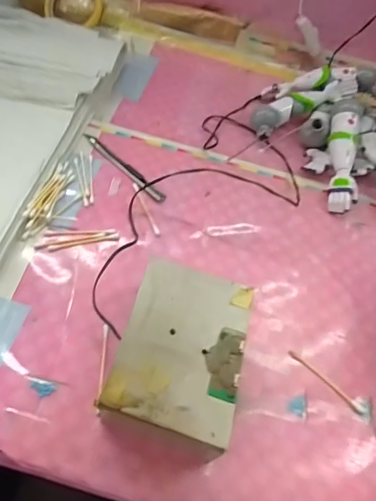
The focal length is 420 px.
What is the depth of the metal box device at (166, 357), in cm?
33.7
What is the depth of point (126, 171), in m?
0.476
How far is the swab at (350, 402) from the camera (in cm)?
36.3
